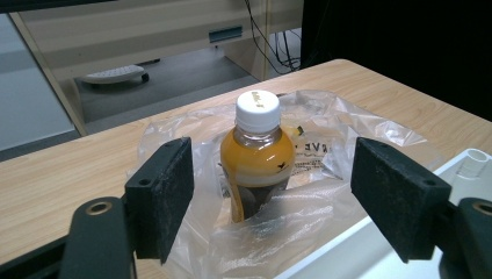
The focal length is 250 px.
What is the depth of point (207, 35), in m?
1.416
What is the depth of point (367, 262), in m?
0.238
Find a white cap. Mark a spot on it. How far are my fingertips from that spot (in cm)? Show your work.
Where the fingertips would meet: at (267, 156), depth ≈ 11.4 cm
White cap: at (259, 104), depth ≈ 16.7 cm
Forward = object depth - fingertip depth = 16.7 - 11.4 = 5.3 cm
Right of the fingertips ≈ -0.1 cm
Down from the fingertips ≈ -3.1 cm
Total distance = sqrt(forward^2 + right^2 + down^2) = sqrt(5.3^2 + (-0.1)^2 + (-3.1)^2) = 6.1 cm
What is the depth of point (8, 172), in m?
0.348
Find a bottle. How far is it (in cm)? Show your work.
Pixel: (257, 145)
Edge pixels: (245, 92), (266, 202)
Span in pixels = sqrt((266 - 245)^2 + (202 - 92)^2) = 112 px
True span ≈ 8.4 cm
Distance = focal length * true span / span in pixels = 250 * 8.4 / 112 = 18.8 cm
